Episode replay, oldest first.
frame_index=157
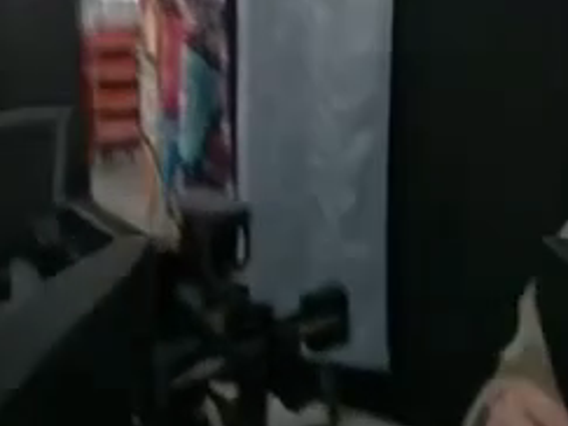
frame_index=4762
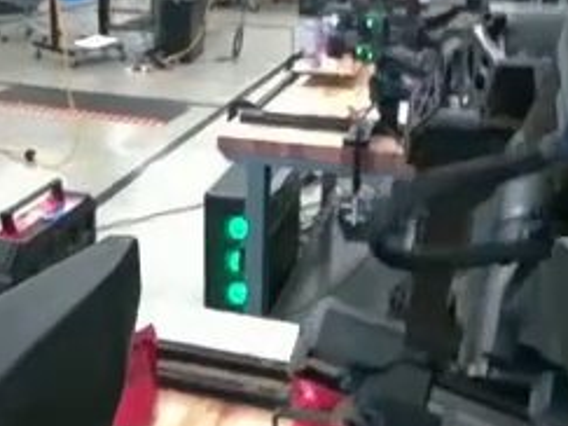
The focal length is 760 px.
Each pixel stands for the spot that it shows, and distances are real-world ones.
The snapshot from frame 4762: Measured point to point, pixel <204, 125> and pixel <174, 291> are 2.15 metres apart.
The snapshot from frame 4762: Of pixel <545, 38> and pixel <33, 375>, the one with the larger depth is pixel <545, 38>.
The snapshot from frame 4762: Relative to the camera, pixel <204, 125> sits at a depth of 4.91 metres.
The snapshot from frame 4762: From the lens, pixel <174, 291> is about 2.95 metres away.
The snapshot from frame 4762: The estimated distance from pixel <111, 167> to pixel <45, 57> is 2.47 metres.
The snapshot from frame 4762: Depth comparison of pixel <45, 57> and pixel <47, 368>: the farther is pixel <45, 57>.
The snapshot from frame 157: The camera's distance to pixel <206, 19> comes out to 2.48 metres.
